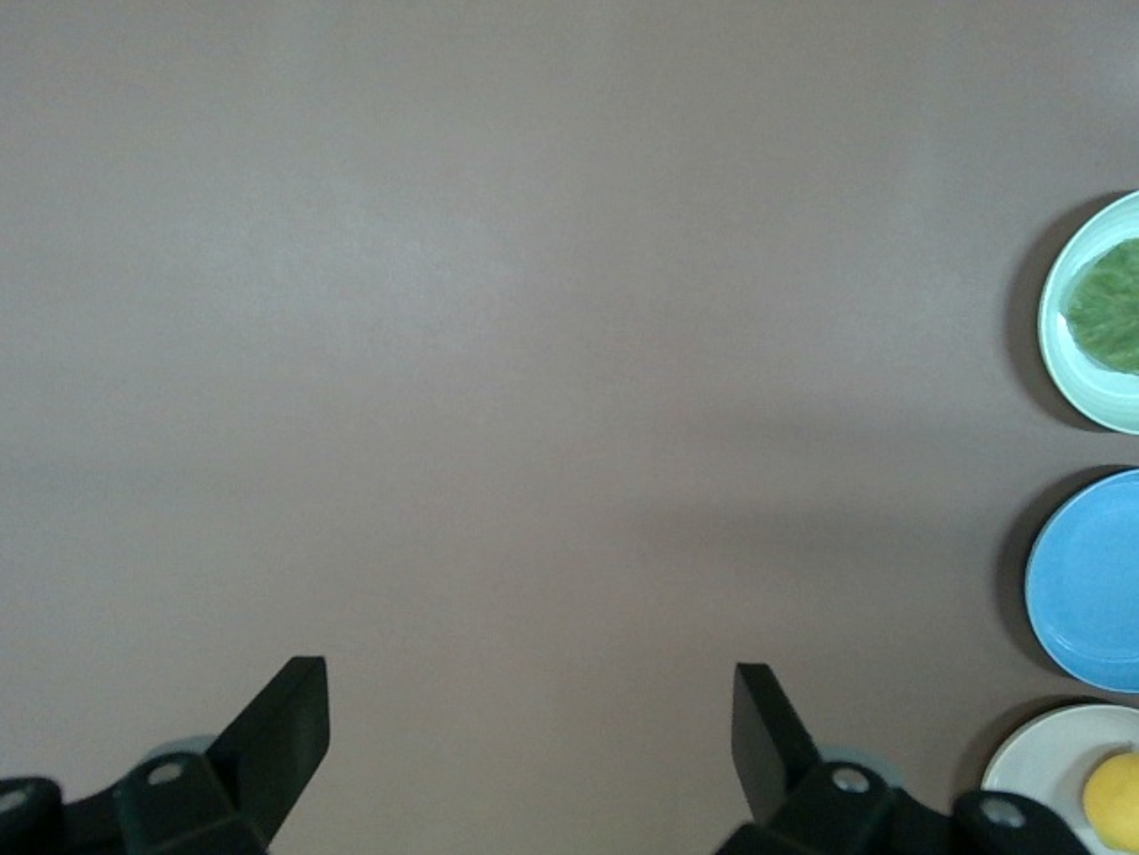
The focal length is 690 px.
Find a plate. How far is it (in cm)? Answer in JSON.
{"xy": [1081, 583], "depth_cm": 58.8}
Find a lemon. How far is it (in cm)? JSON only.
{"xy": [1100, 791], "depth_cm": 59.5}
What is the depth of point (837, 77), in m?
0.55
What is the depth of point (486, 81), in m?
0.55
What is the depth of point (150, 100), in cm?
55.8
